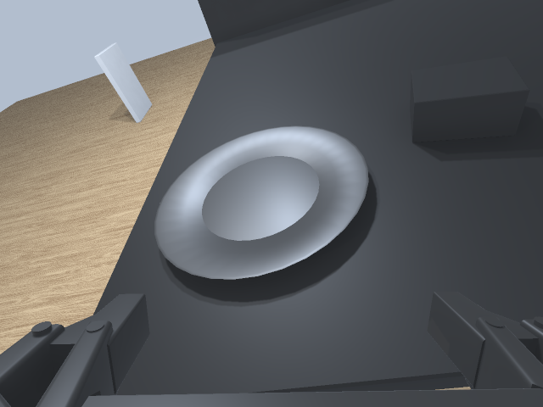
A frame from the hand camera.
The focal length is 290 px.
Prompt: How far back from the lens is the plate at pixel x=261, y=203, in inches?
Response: 13.8in

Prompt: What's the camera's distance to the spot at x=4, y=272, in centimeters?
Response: 145.2cm

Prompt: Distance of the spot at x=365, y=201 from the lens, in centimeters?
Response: 31.2cm

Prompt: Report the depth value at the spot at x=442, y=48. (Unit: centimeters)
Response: 52.7cm

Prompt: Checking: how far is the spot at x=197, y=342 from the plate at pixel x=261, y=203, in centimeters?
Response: 16.5cm

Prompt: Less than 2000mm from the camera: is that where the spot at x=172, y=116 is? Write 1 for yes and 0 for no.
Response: 0

